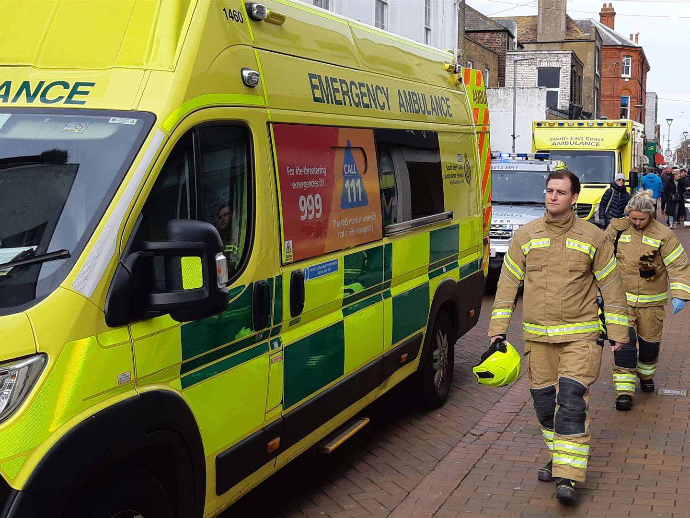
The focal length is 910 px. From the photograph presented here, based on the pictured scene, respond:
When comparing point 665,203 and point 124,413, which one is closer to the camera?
point 124,413

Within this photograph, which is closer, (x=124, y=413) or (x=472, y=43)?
(x=124, y=413)

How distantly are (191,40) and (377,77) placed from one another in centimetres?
240

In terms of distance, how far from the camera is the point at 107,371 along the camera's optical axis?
3.20 metres

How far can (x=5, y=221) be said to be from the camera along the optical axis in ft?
11.0

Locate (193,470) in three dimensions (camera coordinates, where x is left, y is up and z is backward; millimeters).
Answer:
(624, -869, -3734)

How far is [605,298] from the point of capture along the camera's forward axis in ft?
17.8

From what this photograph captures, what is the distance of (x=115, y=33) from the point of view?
3.78 m

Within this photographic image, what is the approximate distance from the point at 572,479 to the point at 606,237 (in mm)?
1419

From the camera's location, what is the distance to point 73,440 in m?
3.01

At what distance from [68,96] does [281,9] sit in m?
1.57

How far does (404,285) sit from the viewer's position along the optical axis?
6.24m

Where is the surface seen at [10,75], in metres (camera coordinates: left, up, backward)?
(1.39, 0.76, -3.74)

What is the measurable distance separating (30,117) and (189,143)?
2.09ft

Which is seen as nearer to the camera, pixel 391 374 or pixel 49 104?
pixel 49 104

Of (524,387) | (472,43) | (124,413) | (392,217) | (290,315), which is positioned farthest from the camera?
(472,43)

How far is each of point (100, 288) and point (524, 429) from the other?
454 cm

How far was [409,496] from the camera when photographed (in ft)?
18.2

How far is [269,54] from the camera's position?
460 cm

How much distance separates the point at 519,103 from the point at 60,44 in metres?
41.7

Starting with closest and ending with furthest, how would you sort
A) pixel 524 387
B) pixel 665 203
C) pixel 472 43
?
1. pixel 524 387
2. pixel 665 203
3. pixel 472 43

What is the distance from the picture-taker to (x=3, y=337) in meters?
2.85

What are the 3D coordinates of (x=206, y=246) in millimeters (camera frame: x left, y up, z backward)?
(492, 45, -3222)
